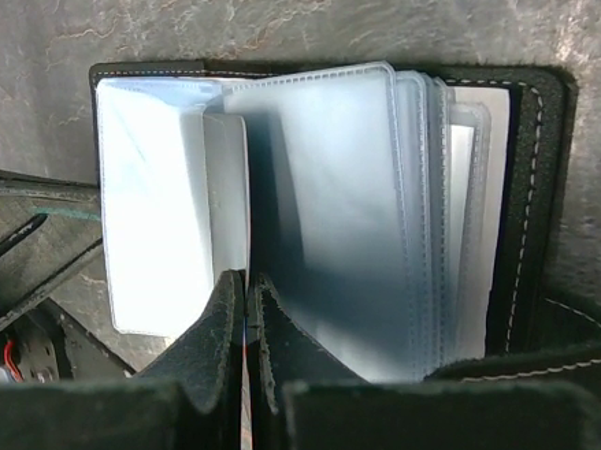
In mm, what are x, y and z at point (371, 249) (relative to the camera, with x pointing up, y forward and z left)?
(-6, 127, -16)

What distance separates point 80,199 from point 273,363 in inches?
5.48

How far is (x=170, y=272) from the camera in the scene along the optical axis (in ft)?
0.61

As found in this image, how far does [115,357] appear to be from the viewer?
27.7cm

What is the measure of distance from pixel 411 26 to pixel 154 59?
0.10 m

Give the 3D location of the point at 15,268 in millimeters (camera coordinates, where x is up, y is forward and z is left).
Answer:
(-17, 195, 109)

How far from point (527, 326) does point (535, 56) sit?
0.05 meters

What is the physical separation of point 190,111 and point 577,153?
106 mm

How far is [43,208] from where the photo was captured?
19.4 cm

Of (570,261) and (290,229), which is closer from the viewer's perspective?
(570,261)

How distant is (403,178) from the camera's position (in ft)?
0.39

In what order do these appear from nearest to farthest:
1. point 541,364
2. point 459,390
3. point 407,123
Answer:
point 459,390, point 541,364, point 407,123

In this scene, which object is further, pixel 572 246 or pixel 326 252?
pixel 326 252

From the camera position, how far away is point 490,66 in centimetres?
10.6

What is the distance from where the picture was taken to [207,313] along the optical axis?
0.362 feet

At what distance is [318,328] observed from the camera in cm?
14.3

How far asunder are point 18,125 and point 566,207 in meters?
0.28

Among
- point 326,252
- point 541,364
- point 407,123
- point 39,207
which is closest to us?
point 541,364

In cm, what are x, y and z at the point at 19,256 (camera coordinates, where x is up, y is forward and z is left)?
(-1.2, 19.5, 10.7)

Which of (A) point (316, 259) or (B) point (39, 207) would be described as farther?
(B) point (39, 207)

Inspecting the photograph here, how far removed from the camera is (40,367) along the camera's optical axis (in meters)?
0.34

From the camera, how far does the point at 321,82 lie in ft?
0.41

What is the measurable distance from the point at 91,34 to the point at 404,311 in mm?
164
